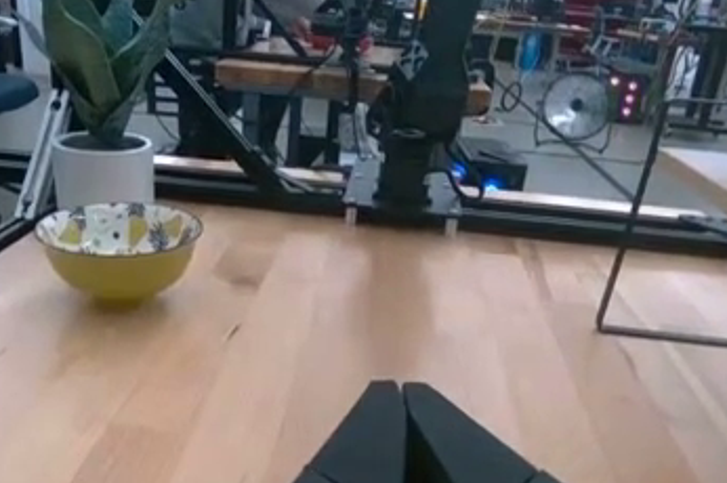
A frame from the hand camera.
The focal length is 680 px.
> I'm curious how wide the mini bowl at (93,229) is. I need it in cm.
Approximately 10.3 cm.
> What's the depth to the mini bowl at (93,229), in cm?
Close to 56.0 cm.
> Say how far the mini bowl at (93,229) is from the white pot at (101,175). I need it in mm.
~110 mm
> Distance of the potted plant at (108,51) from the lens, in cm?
The camera is 60.9 cm from the potted plant at (108,51).
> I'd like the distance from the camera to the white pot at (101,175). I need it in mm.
About 647 mm from the camera.
